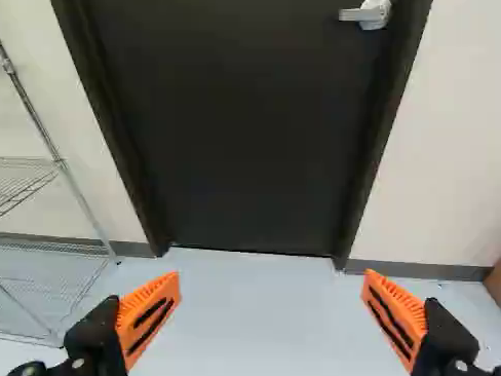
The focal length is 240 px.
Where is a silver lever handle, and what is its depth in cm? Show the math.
Pixel: (374, 12)
Edges: (339, 11), (390, 11)
Size in pixels = 390 − 339 = 51 px
True size ≈ 12.7 cm
Distance = focal length × true size ÷ size in pixels = 240 × 12.7 ÷ 51 = 59.8 cm
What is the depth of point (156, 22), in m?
0.70
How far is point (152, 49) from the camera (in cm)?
74.6
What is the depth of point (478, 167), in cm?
83.6
